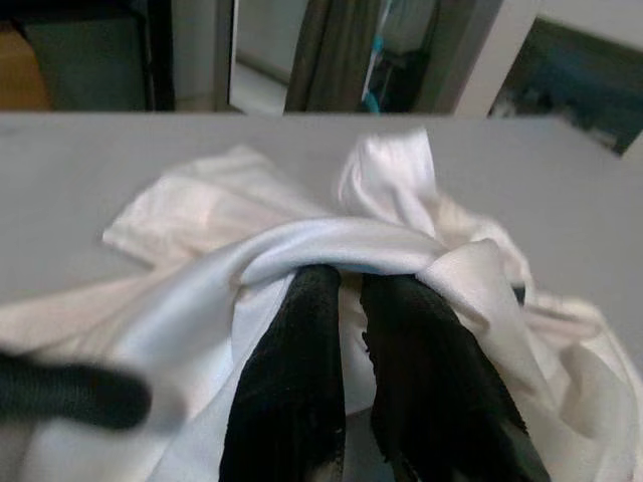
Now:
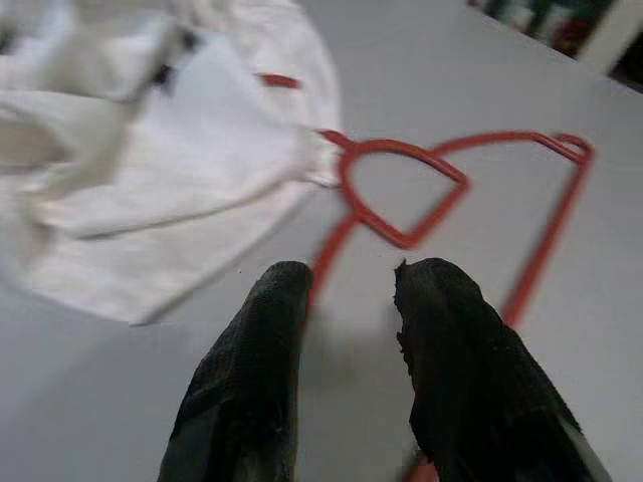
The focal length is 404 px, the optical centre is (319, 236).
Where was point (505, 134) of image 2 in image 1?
out of view
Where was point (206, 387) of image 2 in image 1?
on the gripper
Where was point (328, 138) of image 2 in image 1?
out of view
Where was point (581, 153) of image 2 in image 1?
out of view
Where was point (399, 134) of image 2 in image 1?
out of view
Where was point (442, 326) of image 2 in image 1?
on the gripper
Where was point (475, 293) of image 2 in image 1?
on the gripper
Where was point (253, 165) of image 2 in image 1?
out of view
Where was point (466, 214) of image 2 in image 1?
out of view
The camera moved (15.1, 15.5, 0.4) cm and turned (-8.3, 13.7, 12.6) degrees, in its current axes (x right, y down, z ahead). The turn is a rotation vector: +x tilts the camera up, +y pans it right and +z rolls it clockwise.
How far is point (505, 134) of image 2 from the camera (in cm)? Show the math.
In image 1: out of view, so can't triangulate
Estimated depth ≈ 29.5 cm
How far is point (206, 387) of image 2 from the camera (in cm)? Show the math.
In image 1: it moves with the camera, so can't triangulate
Estimated depth ≈ 6.5 cm
